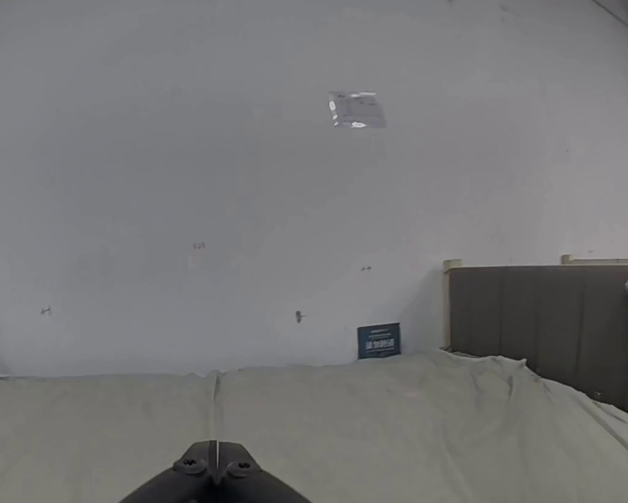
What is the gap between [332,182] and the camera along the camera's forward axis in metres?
1.312

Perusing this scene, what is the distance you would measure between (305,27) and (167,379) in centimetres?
152.6

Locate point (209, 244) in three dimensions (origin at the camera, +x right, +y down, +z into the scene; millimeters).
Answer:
(-371, -28, 1195)

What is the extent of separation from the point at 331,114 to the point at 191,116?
0.544 meters

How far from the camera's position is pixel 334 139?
1328mm

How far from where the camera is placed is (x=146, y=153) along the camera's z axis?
1.170 meters

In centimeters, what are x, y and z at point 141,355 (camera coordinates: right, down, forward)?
(-61.9, 37.8, 110.6)

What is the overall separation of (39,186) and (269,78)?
1.032 meters

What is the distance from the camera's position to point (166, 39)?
4.007ft

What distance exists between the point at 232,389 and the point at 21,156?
4.206ft

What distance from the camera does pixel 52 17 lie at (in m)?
1.113

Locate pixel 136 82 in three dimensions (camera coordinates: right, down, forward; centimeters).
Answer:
(-66.8, -72.0, 118.2)

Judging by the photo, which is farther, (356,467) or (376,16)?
(376,16)

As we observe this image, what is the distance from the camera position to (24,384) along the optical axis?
0.808m

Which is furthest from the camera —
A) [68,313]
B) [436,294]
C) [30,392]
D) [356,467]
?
[436,294]

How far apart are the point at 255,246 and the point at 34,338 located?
0.965 m

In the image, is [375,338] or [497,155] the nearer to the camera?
[375,338]

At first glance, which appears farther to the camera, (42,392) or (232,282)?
(232,282)

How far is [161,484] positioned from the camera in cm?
6.9

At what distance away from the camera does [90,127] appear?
112.7cm

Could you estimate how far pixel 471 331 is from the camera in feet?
3.658

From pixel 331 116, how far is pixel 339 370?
3.106 ft

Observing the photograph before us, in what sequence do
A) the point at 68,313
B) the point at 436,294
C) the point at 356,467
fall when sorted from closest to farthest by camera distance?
1. the point at 356,467
2. the point at 68,313
3. the point at 436,294
